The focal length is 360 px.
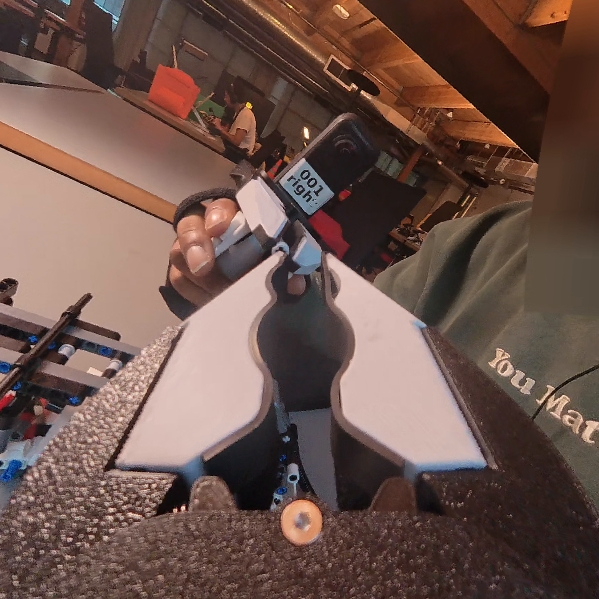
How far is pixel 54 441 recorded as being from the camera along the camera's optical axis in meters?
0.071

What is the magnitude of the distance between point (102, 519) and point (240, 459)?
23 millimetres

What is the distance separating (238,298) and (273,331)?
0.59 inches

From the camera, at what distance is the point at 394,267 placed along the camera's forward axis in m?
0.469

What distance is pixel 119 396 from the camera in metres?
0.078

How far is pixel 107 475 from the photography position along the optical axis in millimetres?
63

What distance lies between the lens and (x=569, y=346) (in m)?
0.244

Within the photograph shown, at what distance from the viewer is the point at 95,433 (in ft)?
0.231

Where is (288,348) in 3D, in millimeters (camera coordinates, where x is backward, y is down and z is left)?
(-412, 56, 12)

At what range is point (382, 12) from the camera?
11.928ft

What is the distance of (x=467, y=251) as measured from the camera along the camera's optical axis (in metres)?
0.377

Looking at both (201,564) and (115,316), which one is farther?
(115,316)

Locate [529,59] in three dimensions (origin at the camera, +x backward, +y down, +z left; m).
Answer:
(-3.630, -2.501, -2.410)

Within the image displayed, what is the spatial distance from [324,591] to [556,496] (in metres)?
0.042

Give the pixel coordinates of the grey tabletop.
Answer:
(23, 238)

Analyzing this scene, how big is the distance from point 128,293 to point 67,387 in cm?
23.3
